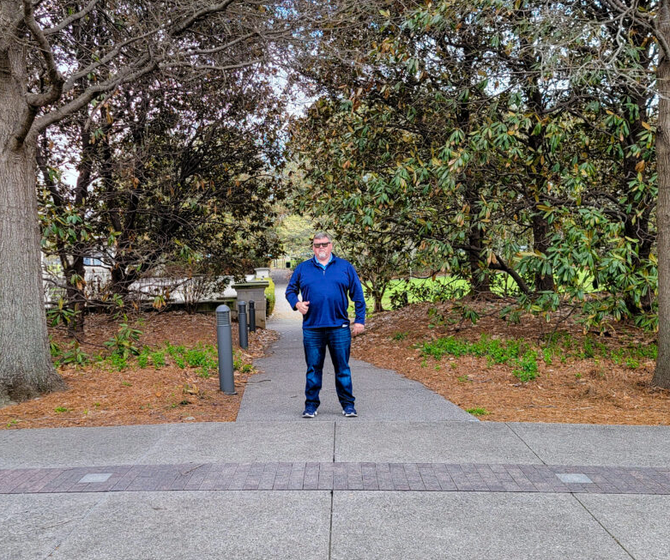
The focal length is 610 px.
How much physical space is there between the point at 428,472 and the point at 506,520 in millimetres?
915

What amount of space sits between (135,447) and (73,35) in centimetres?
909

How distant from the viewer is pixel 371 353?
1179 centimetres

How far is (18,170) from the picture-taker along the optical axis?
7.41 m

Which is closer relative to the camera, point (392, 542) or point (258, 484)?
point (392, 542)

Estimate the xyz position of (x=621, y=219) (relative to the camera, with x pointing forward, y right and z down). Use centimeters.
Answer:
(991, 464, -98)

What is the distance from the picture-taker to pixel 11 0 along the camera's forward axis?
24.5ft

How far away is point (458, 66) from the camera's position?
9.82 m

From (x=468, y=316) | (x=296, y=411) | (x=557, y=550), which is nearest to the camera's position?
(x=557, y=550)

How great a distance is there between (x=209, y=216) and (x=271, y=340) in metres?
3.55

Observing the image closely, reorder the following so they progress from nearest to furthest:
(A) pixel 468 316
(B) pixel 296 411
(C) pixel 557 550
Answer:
(C) pixel 557 550 → (B) pixel 296 411 → (A) pixel 468 316

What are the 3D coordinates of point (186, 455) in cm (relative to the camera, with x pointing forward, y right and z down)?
(506, -123, 145)

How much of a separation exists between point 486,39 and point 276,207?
8.94m

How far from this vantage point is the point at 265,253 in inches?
603

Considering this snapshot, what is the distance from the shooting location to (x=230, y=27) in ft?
31.3

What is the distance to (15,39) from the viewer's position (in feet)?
23.7

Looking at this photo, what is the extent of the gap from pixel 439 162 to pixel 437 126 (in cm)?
248

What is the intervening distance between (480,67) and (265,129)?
5.29 meters

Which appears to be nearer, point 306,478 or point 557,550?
point 557,550

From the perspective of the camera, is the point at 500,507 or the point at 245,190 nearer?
the point at 500,507

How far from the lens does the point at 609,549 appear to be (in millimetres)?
3365

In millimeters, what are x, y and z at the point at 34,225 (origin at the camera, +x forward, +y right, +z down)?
(7526, -3655, -667)

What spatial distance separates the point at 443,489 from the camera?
13.9 ft
